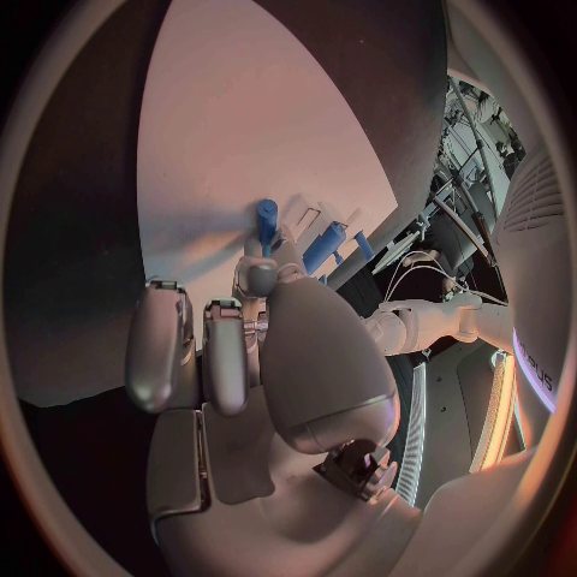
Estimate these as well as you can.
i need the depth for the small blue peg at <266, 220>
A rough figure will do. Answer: 11 centimeters
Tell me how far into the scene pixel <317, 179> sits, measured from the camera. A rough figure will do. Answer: 12 centimeters
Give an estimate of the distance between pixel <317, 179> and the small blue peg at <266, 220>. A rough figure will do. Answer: 5 centimeters
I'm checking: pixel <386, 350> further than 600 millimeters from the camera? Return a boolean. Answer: false
